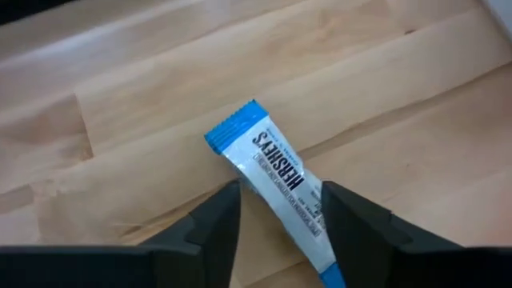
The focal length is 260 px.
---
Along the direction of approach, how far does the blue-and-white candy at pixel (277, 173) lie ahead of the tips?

The blue-and-white candy at pixel (277, 173) is 13 mm ahead.

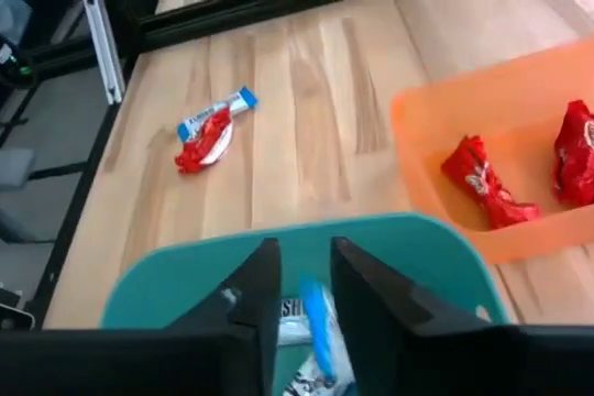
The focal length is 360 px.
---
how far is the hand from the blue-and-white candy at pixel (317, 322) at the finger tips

Roughly 125 mm.

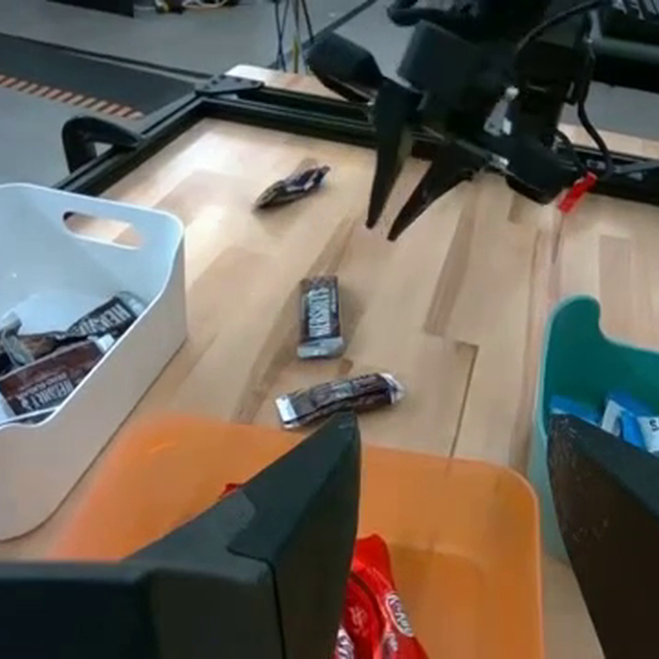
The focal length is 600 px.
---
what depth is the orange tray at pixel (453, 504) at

280 mm, roughly.

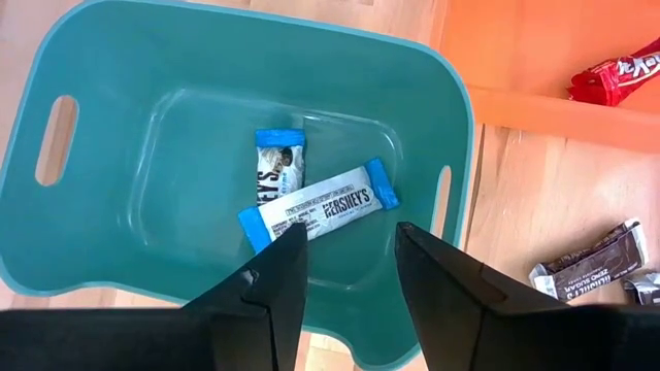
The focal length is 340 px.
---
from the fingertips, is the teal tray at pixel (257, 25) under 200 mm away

Yes.

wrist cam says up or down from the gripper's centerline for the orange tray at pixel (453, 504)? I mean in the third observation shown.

Shift down, then it points at the orange tray at pixel (453, 504).

